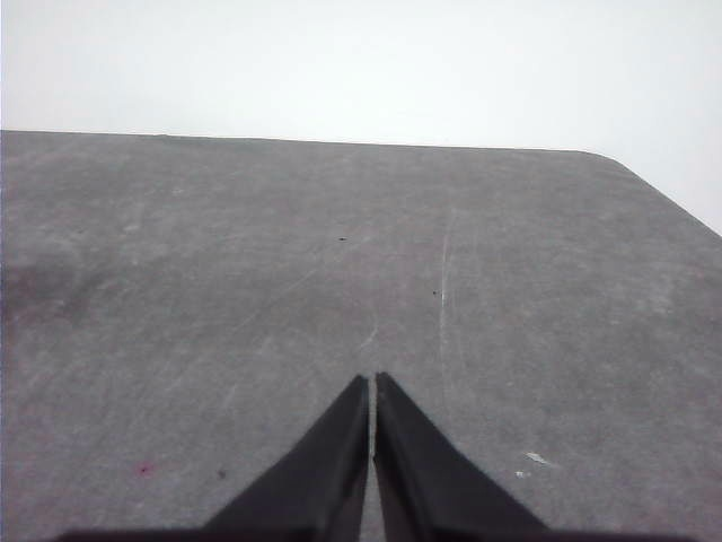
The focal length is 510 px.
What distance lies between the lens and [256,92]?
0.662m

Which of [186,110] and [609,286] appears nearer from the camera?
[609,286]

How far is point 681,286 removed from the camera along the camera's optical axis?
0.422 metres

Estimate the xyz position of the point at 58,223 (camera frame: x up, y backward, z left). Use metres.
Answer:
(0.041, -0.454, 0.277)

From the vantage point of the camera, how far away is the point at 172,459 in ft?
0.817

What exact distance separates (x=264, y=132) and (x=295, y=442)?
0.519 m

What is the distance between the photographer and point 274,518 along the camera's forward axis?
0.069 m

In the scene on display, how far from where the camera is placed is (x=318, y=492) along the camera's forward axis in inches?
2.94

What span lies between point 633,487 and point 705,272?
272 millimetres

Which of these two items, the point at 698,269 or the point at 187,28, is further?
the point at 187,28

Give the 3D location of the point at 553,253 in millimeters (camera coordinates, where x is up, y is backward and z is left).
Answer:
(14, -459, -164)

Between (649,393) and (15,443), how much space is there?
0.347 m

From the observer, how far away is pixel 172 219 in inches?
18.54

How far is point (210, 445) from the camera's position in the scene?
257 millimetres

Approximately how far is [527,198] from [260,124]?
36.1 cm

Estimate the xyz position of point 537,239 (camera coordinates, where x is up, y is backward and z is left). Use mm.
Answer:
(28, -480, -156)

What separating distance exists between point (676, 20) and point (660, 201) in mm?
235

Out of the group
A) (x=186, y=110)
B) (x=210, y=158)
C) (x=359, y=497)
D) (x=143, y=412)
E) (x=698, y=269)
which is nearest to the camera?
(x=359, y=497)

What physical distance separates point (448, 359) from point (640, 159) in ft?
1.805

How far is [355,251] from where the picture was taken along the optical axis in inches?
17.29

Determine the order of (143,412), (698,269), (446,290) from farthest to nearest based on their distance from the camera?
(698,269) → (446,290) → (143,412)

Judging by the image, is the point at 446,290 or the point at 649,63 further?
the point at 649,63

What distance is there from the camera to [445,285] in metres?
0.402
